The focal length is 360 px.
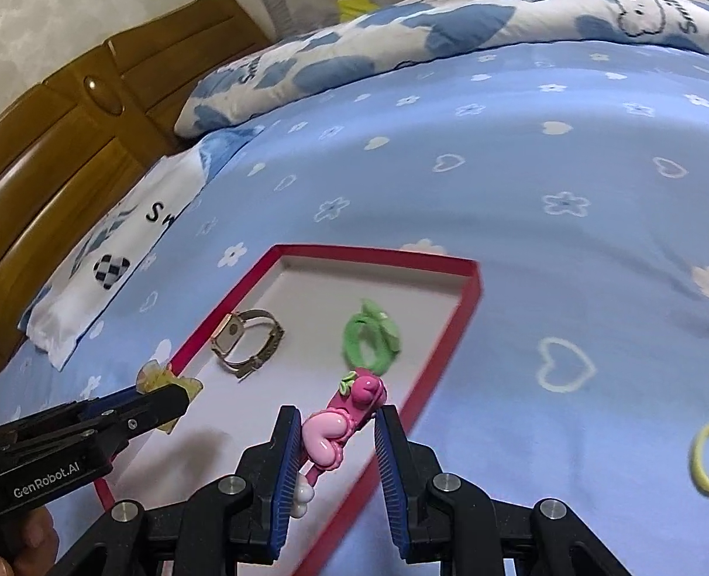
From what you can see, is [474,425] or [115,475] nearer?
[474,425]

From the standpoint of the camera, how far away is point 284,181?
51.3cm

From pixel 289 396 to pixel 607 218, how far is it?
0.28 meters

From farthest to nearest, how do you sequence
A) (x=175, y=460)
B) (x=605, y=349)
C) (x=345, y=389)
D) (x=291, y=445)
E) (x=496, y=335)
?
(x=175, y=460) > (x=496, y=335) > (x=605, y=349) > (x=345, y=389) > (x=291, y=445)

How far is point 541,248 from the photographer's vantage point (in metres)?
0.24

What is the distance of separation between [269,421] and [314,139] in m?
0.50

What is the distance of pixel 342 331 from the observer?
26.2 centimetres

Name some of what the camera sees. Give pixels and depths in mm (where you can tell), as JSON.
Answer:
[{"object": "pink hair clip", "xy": [339, 425], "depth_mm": 115}, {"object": "wooden headboard", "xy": [35, 180]}]

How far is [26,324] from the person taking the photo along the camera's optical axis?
60.7cm

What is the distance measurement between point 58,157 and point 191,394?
39.39 inches

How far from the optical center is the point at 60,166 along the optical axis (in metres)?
0.72

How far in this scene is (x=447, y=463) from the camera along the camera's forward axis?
0.541ft

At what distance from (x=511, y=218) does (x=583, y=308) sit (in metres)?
0.11

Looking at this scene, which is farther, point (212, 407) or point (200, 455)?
point (212, 407)

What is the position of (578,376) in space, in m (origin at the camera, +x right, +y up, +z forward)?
(0.125, -0.045, 0.167)

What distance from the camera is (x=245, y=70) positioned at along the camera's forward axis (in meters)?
0.96

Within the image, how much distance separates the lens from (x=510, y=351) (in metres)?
0.20

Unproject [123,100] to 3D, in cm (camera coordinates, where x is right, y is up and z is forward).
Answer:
(-71.3, 61.8, 85.5)
